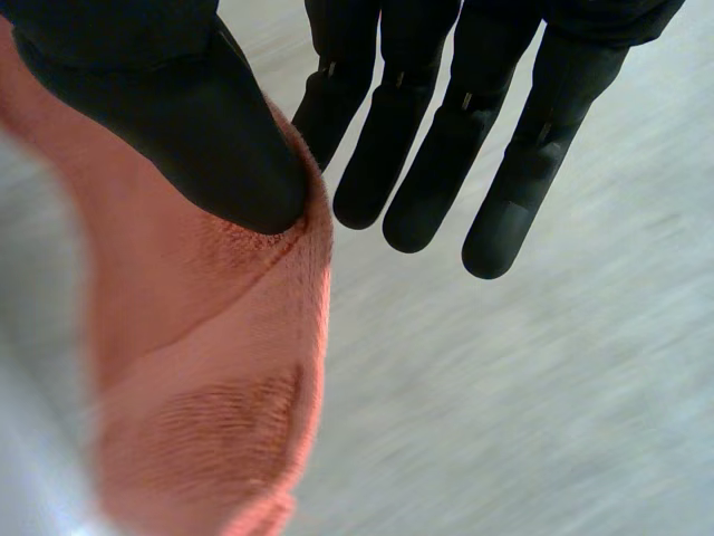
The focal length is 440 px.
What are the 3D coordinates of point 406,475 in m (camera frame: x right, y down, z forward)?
(0.068, 0.269, 0.559)

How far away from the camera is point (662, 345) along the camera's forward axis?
0.62 meters

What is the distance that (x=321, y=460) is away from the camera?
547mm

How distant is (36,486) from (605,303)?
75.8 cm

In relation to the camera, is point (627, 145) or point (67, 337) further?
point (627, 145)

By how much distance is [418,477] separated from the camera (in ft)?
1.84

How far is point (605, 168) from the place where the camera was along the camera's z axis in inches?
25.13

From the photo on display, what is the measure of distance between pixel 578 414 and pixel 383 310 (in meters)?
0.31

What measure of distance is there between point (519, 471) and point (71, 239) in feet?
2.11

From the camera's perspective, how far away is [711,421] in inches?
24.40

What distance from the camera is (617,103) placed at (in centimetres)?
65.0

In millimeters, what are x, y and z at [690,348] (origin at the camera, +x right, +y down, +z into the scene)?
(486, 122, 628)

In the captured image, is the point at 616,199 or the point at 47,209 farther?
the point at 616,199

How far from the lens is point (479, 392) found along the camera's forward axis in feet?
1.91

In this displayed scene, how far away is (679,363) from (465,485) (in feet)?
1.17

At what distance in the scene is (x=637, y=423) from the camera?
0.60 meters

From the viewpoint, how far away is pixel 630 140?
0.65 metres

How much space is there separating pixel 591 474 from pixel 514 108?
0.52 metres

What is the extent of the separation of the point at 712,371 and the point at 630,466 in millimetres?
187

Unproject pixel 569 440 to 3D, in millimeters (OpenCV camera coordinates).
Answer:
(293, 238, 591)
